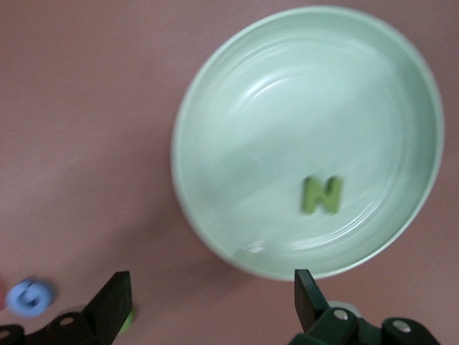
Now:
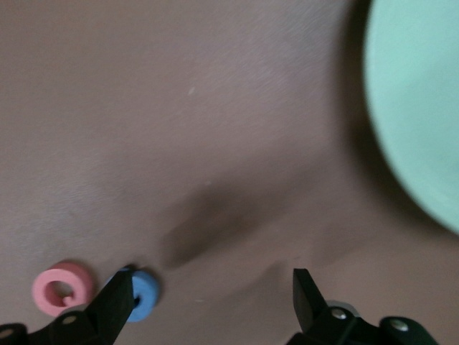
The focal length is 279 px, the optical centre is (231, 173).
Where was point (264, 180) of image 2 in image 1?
[125, 221]
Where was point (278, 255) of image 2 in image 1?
[138, 271]
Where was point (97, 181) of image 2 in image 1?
[2, 218]
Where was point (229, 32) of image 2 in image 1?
[96, 121]
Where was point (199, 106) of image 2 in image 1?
[76, 170]
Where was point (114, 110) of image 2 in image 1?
[13, 169]
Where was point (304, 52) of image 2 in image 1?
[150, 138]
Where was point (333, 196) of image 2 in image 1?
[174, 234]
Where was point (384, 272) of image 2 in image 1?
[212, 284]
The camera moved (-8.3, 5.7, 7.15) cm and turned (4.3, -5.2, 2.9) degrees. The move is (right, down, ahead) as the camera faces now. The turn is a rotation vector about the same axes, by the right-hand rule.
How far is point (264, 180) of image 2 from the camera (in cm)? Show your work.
Match in image 1: (125, 221)
Lens distortion: small
With the camera's turn undone = (125, 221) rotated by (-4.3, 5.2, -2.9) degrees = (155, 246)
Parallax in x = 155 − 264 = -109 px
Pixels from centre = 155 − 231 = -76 px
Depth = (focal length × move right − pixels from centre × move ahead) / parallax = (279 × (-8.3) − (-76) × 7.15) / (-109) = (-2315.7 − (-543.4)) / (-109) = -1772.3 / (-109) = 16.3 cm
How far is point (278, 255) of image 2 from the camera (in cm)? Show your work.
Match in image 1: (138, 271)
Lens distortion: small
With the camera's turn undone = (138, 271) rotated by (-4.3, 5.2, -2.9) degrees = (169, 296)
Parallax in x = 169 − 278 = -109 px
Pixels from centre = 169 − 231 = -62 px
Depth = (focal length × move right − pixels from centre × move ahead) / parallax = (279 × (-8.3) − (-62) × 7.15) / (-109) = (-2315.7 − (-443.3)) / (-109) = -1872.4 / (-109) = 17.2 cm
